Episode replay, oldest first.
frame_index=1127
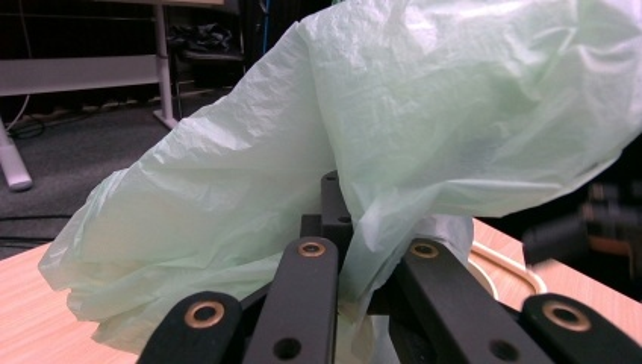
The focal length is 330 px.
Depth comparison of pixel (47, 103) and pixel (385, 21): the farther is pixel (47, 103).
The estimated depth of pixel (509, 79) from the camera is 72 millimetres.
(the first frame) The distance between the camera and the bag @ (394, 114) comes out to 80 millimetres.
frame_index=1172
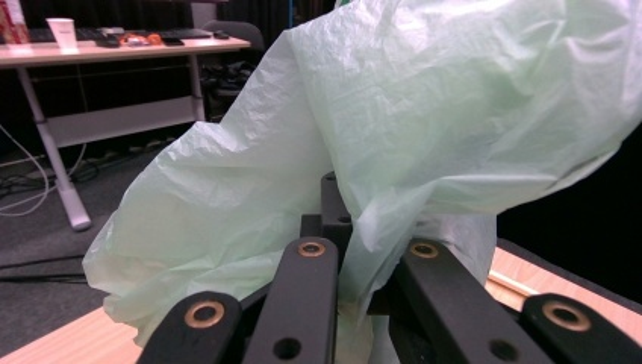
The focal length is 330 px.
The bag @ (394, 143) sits 80 millimetres from the camera.
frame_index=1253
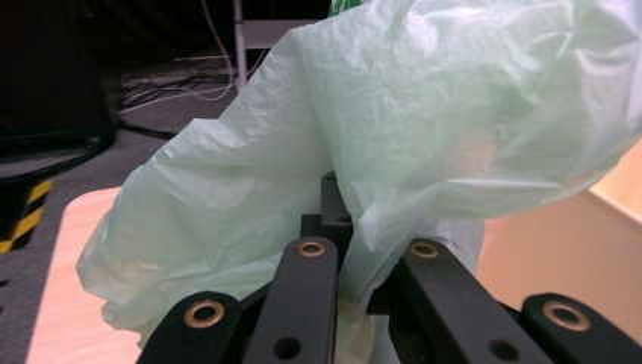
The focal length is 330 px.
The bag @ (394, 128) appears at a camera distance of 80 millimetres.
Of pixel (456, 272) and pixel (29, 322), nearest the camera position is pixel (456, 272).
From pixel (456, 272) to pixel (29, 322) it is 1154 millimetres.
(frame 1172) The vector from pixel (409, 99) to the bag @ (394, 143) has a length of 11 millimetres.
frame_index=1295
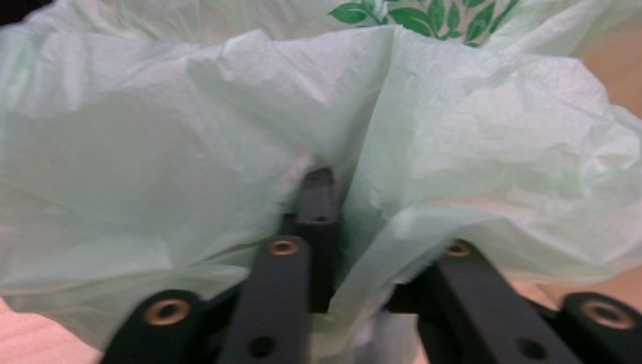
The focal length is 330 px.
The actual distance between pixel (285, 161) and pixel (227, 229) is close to 29 millimetres.
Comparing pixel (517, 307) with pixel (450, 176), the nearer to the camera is pixel (517, 307).
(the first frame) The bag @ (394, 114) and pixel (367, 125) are 7 millimetres apart.
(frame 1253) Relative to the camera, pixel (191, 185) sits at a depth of 110 millimetres.
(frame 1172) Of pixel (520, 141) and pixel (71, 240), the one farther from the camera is pixel (71, 240).
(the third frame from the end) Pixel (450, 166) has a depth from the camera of 78 millimetres.
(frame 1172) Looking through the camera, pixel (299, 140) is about 102 millimetres away.
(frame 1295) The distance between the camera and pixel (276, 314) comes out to 54 millimetres.
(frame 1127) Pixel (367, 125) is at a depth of 82 millimetres.
